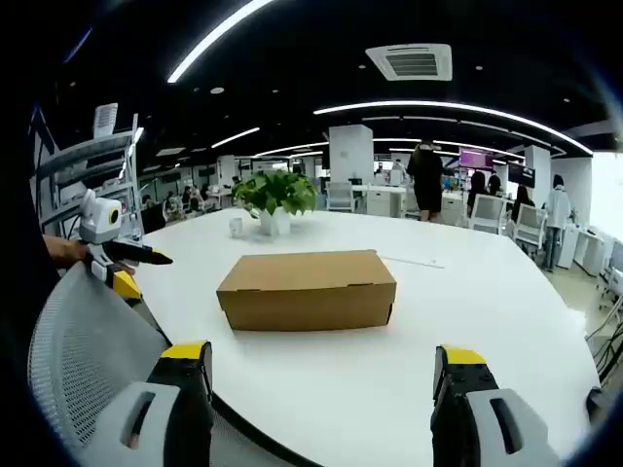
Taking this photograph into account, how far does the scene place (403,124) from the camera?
16.139 feet

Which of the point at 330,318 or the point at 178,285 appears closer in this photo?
the point at 330,318

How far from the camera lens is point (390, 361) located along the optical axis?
0.264m

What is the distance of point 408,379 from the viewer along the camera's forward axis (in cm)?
22.6

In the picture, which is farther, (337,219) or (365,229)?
(337,219)

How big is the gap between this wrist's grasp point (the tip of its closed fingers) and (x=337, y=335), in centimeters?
22.5

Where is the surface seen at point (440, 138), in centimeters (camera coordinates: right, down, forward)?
(380.7, -350.5, 500.7)

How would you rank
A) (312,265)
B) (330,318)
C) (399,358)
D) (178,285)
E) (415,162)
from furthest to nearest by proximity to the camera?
(415,162)
(178,285)
(312,265)
(330,318)
(399,358)

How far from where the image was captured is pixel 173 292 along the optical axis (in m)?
0.458

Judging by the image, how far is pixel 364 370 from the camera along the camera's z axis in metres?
0.255

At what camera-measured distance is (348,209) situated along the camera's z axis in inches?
137.68

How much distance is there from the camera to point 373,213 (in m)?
3.313

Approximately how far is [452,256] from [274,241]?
0.678 metres

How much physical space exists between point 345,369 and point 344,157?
6067 mm

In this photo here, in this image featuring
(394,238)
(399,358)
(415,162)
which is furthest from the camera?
(415,162)

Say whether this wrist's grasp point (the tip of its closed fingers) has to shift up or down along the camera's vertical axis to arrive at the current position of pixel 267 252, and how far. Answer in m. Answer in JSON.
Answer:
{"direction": "up", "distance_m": 0.044}

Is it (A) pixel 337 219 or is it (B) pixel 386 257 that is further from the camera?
(A) pixel 337 219

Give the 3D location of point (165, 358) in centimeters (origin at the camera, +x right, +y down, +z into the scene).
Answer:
(-7.9, 5.6, 7.3)

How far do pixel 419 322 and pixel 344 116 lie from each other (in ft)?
19.069

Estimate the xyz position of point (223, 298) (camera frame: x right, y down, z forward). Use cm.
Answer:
(-16.2, 8.2, 31.2)

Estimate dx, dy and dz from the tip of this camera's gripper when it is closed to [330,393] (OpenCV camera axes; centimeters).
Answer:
(0.2, 13.4, 9.4)

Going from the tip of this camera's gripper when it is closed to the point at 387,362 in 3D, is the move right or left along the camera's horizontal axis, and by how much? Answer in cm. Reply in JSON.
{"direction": "right", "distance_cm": 9.0}

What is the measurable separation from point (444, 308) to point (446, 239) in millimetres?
524

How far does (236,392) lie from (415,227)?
3.325ft

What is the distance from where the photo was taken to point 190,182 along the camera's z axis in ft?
17.570

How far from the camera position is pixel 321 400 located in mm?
212

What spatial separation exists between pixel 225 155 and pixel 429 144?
5.678 meters
